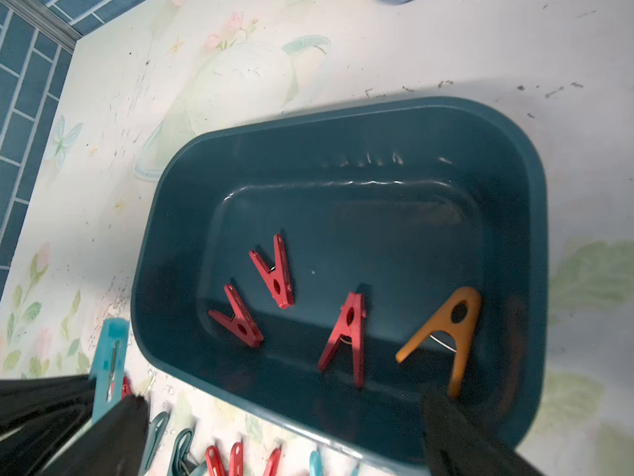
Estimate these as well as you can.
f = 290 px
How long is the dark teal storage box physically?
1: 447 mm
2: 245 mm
2: 245 mm
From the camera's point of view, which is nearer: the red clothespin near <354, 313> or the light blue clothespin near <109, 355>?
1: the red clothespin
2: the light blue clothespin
2: the light blue clothespin
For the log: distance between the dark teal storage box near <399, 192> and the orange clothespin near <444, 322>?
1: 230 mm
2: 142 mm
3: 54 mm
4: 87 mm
4: 87 mm
